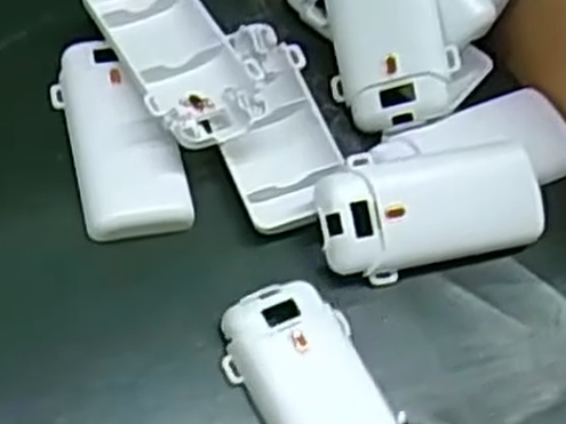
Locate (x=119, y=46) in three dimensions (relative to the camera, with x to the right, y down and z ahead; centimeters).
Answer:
(-6.8, -6.9, 38.2)

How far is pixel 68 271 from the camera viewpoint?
14.06 inches

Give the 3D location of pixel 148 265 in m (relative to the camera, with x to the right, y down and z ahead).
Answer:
(-0.054, 0.021, 0.364)

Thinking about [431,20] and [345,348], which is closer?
[345,348]

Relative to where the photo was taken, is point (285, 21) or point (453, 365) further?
point (285, 21)

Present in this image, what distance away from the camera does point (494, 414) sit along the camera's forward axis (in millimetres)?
363

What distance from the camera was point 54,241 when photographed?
36.2cm

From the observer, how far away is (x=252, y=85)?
0.39 meters

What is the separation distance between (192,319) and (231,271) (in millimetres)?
27

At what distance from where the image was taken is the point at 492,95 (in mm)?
440

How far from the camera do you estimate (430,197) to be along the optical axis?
14.89 inches

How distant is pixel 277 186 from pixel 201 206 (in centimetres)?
3.3

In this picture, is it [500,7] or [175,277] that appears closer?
[175,277]

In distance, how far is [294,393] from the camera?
34.3cm

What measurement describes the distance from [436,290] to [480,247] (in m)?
0.03

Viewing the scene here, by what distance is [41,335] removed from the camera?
0.34 m

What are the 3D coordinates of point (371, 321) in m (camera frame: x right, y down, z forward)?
(0.034, 0.044, 0.370)

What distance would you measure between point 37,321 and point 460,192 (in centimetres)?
17.6

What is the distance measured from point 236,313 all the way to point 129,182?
70mm

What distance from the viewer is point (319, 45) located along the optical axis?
0.43m
